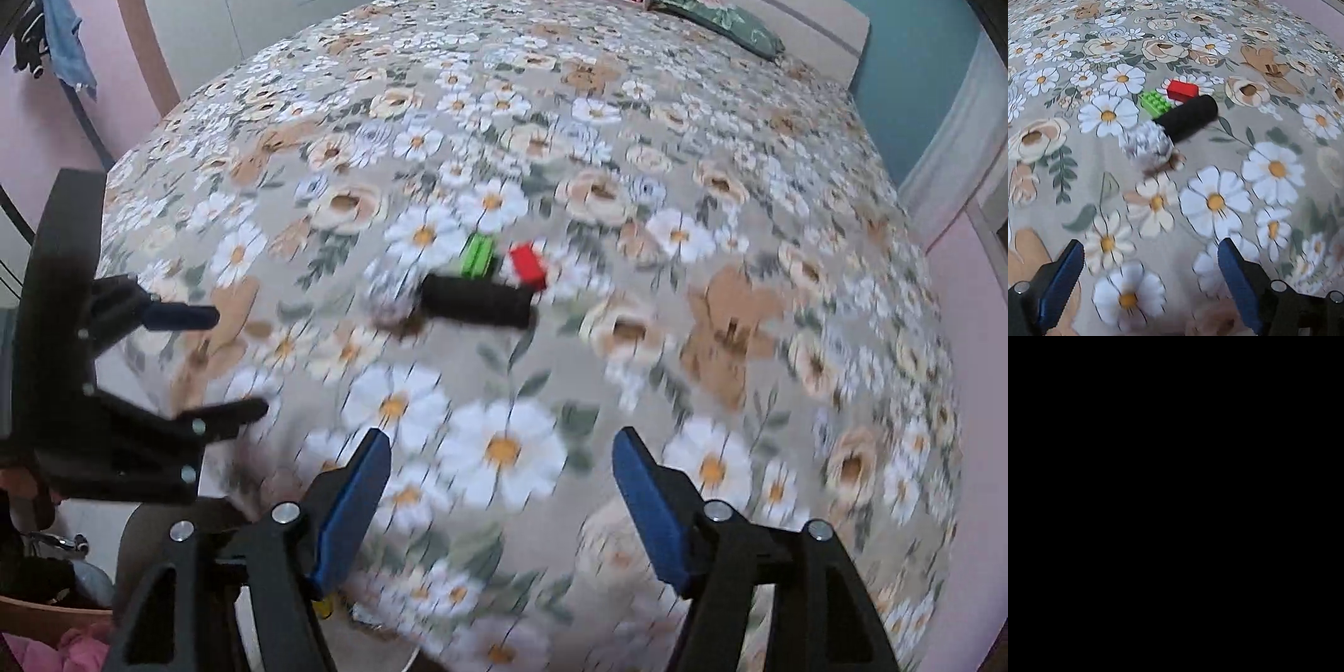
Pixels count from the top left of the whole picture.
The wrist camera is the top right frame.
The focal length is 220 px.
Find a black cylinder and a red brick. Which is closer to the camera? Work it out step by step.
Black cylinder: at (1188, 116), depth ≈ 23.8 cm
Red brick: at (1182, 88), depth ≈ 27.0 cm
Compare the depths: 23.8 < 27.0
Closer to the camera: black cylinder
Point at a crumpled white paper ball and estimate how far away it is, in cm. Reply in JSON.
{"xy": [1148, 145], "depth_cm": 20.4}
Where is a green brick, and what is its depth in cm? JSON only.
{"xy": [1156, 102], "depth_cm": 25.8}
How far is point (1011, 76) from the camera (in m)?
0.325
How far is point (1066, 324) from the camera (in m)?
0.165
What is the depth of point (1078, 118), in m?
0.269
